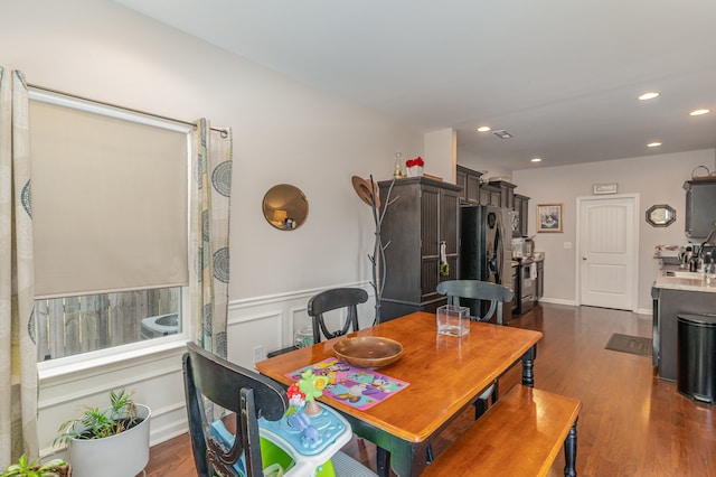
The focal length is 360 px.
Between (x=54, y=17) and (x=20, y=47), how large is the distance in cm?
24

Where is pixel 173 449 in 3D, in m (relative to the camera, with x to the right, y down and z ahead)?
(-1.15, 1.32, 2.22)

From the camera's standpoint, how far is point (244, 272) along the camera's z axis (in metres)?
2.66

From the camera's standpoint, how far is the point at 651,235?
5875 mm

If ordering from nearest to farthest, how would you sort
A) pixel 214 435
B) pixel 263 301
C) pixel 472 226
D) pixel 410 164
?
pixel 214 435
pixel 263 301
pixel 410 164
pixel 472 226

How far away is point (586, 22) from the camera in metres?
2.17

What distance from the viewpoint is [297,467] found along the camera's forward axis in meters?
0.98

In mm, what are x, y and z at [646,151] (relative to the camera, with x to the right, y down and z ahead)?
(4502, -1355, 5551)

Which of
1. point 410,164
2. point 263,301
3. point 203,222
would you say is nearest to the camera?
point 203,222

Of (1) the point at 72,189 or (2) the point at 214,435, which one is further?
(1) the point at 72,189

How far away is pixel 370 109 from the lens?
146 inches

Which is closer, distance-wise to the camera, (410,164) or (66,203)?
(66,203)

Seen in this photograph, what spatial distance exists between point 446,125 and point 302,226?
2254 mm

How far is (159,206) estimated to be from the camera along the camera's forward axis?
223cm

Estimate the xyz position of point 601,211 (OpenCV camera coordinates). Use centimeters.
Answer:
(435, -49, 635)

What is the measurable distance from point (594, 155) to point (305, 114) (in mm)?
5068

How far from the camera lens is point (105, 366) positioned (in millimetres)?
2029

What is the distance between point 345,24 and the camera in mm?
2199

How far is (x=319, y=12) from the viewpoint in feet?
6.87

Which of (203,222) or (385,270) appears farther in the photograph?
(385,270)

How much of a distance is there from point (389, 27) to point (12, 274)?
2419mm

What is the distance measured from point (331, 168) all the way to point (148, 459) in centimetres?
252

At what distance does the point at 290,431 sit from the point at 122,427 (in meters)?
1.38
